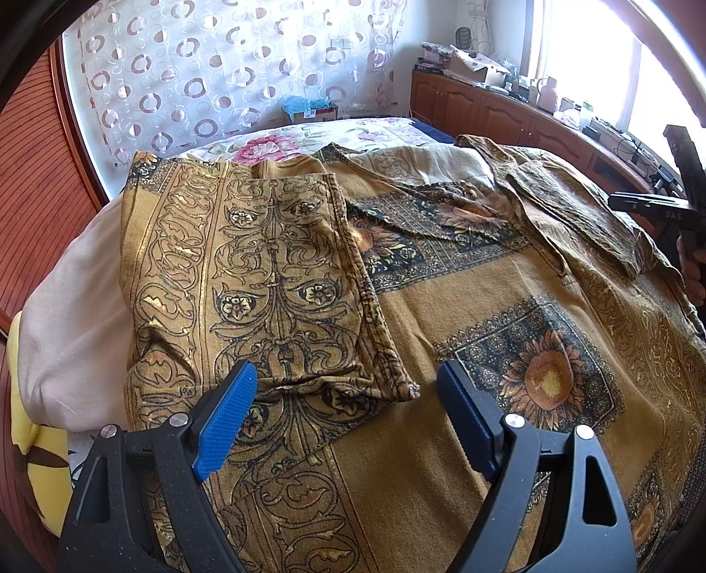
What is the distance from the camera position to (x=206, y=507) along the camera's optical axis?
41 millimetres

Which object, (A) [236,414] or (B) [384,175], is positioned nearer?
(A) [236,414]

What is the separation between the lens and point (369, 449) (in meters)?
0.10

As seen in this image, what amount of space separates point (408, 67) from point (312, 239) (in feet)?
6.71

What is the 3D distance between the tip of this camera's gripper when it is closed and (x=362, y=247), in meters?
0.07

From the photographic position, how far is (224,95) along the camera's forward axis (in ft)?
3.89

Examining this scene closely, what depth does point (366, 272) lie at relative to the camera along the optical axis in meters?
0.14

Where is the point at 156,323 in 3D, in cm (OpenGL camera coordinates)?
(-7.4, -1.0, -8.8)

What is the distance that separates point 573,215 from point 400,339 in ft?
0.75

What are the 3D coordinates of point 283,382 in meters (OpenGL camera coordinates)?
(-0.026, -0.035, -0.108)

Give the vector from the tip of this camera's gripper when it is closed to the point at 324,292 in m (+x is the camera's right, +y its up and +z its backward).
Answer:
(-0.010, 0.037, -0.007)

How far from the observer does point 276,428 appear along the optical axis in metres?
0.10

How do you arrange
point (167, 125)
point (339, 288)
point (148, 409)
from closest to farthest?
point (148, 409) < point (339, 288) < point (167, 125)

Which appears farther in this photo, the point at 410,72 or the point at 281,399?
the point at 410,72

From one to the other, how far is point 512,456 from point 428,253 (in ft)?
0.41

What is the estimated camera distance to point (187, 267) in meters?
0.12

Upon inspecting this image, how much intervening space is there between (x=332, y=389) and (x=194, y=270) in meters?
0.09

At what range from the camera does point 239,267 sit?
14.1 cm

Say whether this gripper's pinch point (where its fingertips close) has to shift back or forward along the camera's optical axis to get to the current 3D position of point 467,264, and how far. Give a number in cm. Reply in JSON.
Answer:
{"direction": "forward", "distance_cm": 2.1}

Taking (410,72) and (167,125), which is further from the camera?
(410,72)

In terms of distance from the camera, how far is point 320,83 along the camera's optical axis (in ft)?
4.37

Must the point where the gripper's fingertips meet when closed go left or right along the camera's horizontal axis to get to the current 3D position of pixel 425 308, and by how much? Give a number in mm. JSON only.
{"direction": "right", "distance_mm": 40}

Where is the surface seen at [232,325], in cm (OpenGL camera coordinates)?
(-5.4, -1.3, -12.2)

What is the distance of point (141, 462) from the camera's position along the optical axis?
5.2cm

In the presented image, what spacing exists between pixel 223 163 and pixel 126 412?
196 mm

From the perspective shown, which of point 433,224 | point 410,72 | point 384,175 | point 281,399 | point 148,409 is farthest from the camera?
point 410,72

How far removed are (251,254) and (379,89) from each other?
1929mm
